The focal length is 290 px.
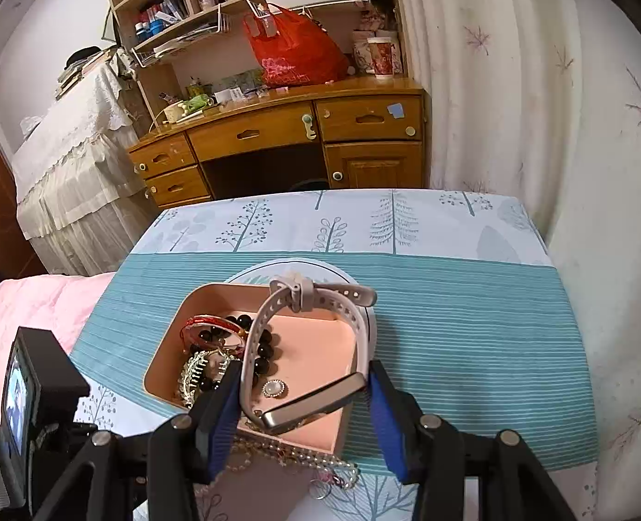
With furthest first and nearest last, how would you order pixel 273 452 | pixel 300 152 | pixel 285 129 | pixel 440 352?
pixel 300 152
pixel 285 129
pixel 440 352
pixel 273 452

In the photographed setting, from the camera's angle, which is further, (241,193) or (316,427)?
(241,193)

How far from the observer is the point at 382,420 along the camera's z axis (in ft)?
0.263

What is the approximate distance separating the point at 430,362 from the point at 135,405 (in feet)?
0.994

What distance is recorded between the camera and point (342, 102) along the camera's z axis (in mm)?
791

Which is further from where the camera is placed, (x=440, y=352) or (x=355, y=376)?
(x=440, y=352)

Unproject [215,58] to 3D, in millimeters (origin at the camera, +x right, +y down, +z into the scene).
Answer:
(-517, -1073, 1125)

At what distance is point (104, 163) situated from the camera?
96.3cm

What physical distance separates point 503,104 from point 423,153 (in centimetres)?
49.7

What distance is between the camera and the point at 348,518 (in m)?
0.138

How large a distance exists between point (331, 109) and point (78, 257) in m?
1.723

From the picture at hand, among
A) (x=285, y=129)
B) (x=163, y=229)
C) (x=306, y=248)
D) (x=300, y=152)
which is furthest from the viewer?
(x=300, y=152)

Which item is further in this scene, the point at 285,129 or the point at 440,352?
the point at 285,129

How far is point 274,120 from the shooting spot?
0.863m

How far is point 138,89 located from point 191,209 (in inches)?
44.08

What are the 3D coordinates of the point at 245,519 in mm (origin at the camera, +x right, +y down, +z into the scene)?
(-55, 197, 142)

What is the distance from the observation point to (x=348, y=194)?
42.7cm

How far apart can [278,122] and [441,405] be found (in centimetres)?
92.5

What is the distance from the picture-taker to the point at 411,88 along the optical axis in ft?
2.390

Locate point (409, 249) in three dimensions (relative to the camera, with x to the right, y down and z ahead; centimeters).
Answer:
(10.5, -1.4, 32.2)

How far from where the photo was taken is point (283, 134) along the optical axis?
899 millimetres

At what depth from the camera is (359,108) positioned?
0.797 metres

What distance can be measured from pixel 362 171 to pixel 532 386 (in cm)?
87.9
